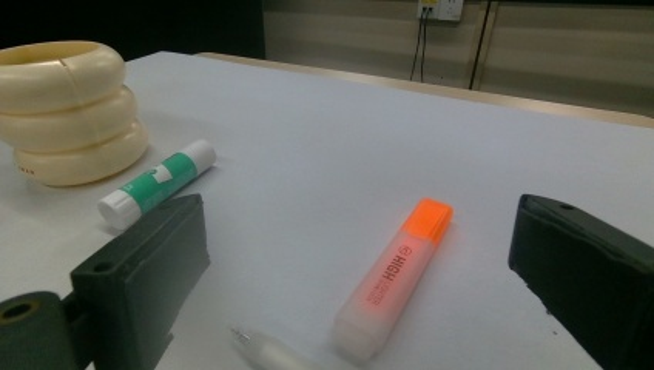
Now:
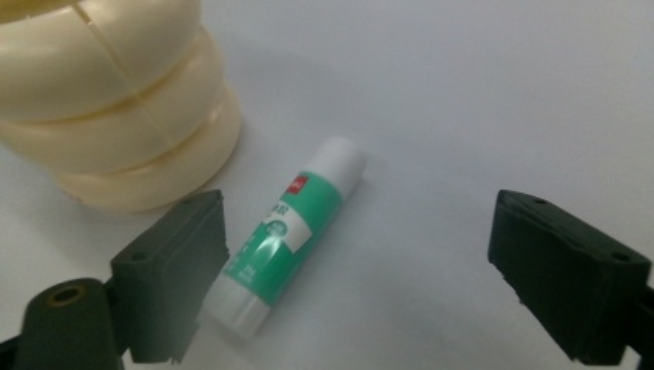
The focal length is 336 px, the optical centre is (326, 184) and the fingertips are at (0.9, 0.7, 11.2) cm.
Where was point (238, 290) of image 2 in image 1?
[120, 192]
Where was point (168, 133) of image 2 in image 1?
[98, 130]
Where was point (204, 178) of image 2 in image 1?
[118, 166]
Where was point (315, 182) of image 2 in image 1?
[181, 156]
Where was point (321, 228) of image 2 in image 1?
[179, 178]
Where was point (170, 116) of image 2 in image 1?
[100, 121]
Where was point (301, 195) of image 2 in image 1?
[170, 160]
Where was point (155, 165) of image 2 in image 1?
[86, 152]
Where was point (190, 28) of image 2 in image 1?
[118, 80]
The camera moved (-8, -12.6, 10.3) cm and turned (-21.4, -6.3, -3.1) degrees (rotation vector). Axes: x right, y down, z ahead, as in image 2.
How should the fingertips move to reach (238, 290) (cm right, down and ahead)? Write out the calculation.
Match in image 1: (120, 192)
Lens distortion: small
Without the rotation = (120, 192) rotated by (21.4, 6.3, 3.1) degrees = (160, 54)
Shift in y = 54 - 290 = -236 px
Pixels from centre = 54 - 184 = -130 px
Depth = (focal length * move down - pixels from centre * move ahead) / shift = (336 * (-12.6) - (-130) * 10.3) / (-236) = (-4233.6 - (-1339)) / (-236) = -2894.6 / (-236) = 12.3 cm
Right of the camera = (x - centre x) * depth / focal length = (238 - 326) * 12.3 / 336 = -3.2 cm
Down from the camera = (y - centre y) * depth / focal length = (290 - 184) * 12.3 / 336 = 3.9 cm
Offset = (right, down, depth) - fingertips = (-3.2, 3.9, 12.3) - (0.9, 0.7, 11.2) = (-4.1, 3.2, 1.1) cm
Between the fingers? no
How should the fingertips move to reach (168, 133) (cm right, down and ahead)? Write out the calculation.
Match in image 1: (98, 130)
Lens distortion: small
Without the rotation = (98, 130) rotated by (21.4, 6.3, 3.1) degrees = (127, -18)
Shift in y = -18 - 133 = -151 px
Pixels from centre = -18 - 184 = -202 px
Depth = (focal length * move down - pixels from centre * move ahead) / shift = (336 * (-12.6) - (-202) * 10.3) / (-151) = (-4233.6 - (-2080.6)) / (-151) = -2153 / (-151) = 14.3 cm
Right of the camera = (x - centre x) * depth / focal length = (168 - 326) * 14.3 / 336 = -6.7 cm
Down from the camera = (y - centre y) * depth / focal length = (133 - 184) * 14.3 / 336 = -2.2 cm
Offset = (right, down, depth) - fingertips = (-6.7, -2.2, 14.3) - (0.9, 0.7, 11.2) = (-7.6, -2.9, 3.1) cm
Between the fingers? no
